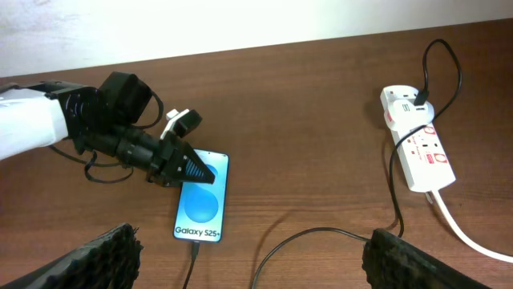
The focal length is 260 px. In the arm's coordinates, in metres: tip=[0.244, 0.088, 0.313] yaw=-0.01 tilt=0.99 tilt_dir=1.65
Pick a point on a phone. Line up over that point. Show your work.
Phone: pixel (200, 213)
Where the gripper would land: (285, 288)
Error right in the picture ~ -0.128 m
Error up in the picture ~ 0.104 m
Picture right, in the arm's axes = (cos(yaw), sin(yaw)) = (cos(-0.01), sin(-0.01)) = (1.000, -0.010)
Picture up, in the arm's axes = (-sin(yaw), cos(yaw)) = (0.010, 1.000)
Move = error right * picture right + error up * picture up = -0.128 * (1.000, -0.010) + 0.104 * (0.010, 1.000) = (-0.127, 0.105) m
Goal = tip + move = (0.244, 0.088) + (-0.127, 0.105) = (0.117, 0.193) m
Length of the move = sqrt((-0.127)**2 + 0.105**2) = 0.165 m
Already lined up (within 0.02 m)? 0.165 >= 0.02, so no
